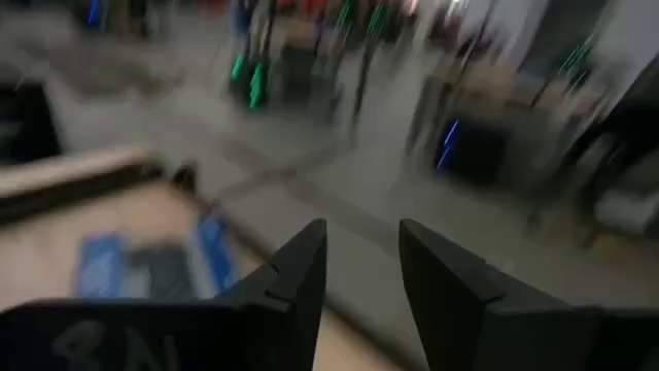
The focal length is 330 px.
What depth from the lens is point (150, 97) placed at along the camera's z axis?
345.2 cm

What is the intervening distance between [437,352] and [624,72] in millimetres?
3999

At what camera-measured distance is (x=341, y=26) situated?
339.5cm

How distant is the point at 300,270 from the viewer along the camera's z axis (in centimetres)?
7.4

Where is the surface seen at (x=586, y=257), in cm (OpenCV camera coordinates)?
(175.5, 48.2, 223.7)

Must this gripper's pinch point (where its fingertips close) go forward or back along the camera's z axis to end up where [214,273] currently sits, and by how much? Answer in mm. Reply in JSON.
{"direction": "forward", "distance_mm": 328}

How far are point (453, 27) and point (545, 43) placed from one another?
868 mm

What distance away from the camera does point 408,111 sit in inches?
159.23

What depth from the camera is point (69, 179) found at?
642mm

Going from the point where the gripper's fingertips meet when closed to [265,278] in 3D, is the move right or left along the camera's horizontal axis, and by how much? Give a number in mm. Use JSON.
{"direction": "left", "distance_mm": 24}

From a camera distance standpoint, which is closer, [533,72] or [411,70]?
[533,72]

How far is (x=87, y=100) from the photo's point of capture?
3119 millimetres

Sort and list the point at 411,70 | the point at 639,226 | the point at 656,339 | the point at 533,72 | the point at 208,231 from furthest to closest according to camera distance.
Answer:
the point at 411,70
the point at 533,72
the point at 639,226
the point at 208,231
the point at 656,339

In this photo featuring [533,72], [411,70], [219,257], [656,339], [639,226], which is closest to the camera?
[656,339]

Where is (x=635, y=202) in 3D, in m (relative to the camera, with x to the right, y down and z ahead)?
(2.553, 0.137, 2.733)

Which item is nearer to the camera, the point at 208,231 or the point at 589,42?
the point at 208,231

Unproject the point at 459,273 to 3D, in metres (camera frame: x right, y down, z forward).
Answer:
(0.029, 0.019, 0.072)

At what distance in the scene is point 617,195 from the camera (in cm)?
285.2

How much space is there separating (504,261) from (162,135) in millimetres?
2727

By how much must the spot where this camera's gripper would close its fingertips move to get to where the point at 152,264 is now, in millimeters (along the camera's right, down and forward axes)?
(-252, 90, 348)

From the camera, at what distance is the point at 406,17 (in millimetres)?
3710

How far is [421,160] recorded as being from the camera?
10.439ft

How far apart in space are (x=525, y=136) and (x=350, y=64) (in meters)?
2.053

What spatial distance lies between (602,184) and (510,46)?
154.4 centimetres

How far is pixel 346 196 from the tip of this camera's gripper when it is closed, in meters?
2.352

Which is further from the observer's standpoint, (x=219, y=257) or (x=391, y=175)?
(x=391, y=175)

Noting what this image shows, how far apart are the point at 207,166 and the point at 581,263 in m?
2.671
